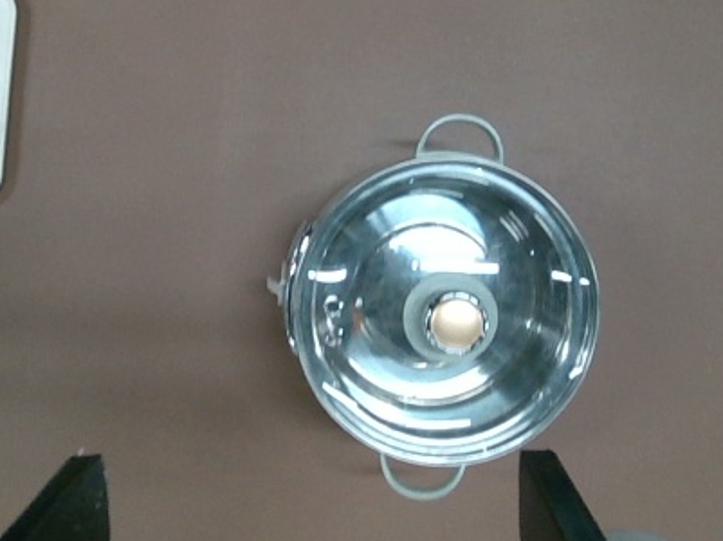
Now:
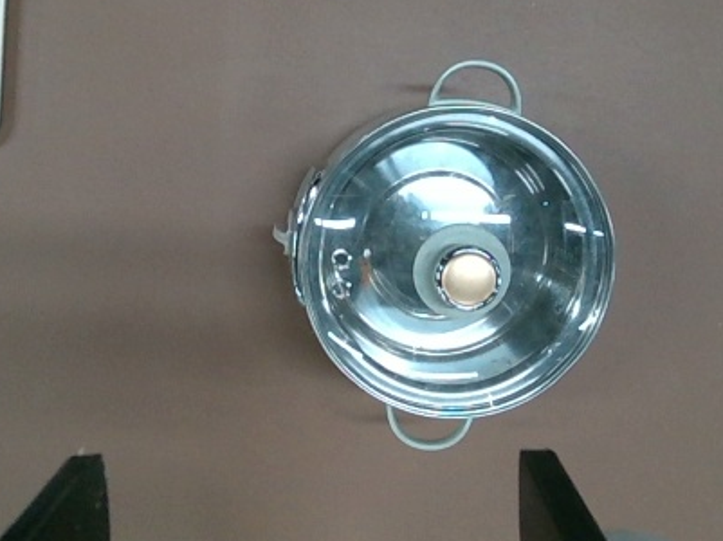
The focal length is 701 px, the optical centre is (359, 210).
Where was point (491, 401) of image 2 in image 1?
[484, 447]
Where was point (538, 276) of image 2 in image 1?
[527, 323]
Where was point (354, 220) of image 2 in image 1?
[345, 271]
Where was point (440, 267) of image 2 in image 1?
[429, 312]
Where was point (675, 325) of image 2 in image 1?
[665, 371]
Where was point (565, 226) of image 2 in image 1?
[551, 273]
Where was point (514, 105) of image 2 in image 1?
[497, 157]
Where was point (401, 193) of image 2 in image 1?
[391, 245]
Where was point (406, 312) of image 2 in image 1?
[398, 362]
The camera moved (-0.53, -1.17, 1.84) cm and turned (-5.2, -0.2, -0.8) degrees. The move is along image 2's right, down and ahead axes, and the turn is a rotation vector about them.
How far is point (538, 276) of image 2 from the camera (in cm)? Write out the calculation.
Match in image 1: (527, 323)
Lens distortion: small
With the camera's turn undone = (527, 323) rotated by (5.2, 0.2, 0.8) degrees = (527, 261)
Parallax in y = 261 - 276 = -15 px
Pixels from centre = 261 - 210 = 51 px
Depth = (focal length * move down - pixels from centre * move ahead) / parallax = (701 * (-1.17) - 51 * 1.84) / (-15) = (-820.17 - 93.84) / (-15) = -914.01 / (-15) = 60.9 cm
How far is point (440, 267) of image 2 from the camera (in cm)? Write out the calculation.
Match in image 1: (429, 312)
Lens distortion: small
With the camera's turn undone = (429, 312) rotated by (5.2, 0.2, 0.8) degrees = (430, 249)
Parallax in y = 249 - 267 = -18 px
Pixels from centre = 249 - 210 = 39 px
Depth = (focal length * move down - pixels from centre * move ahead) / parallax = (701 * (-1.17) - 39 * 1.84) / (-18) = (-820.17 - 71.76) / (-18) = -891.93 / (-18) = 49.6 cm
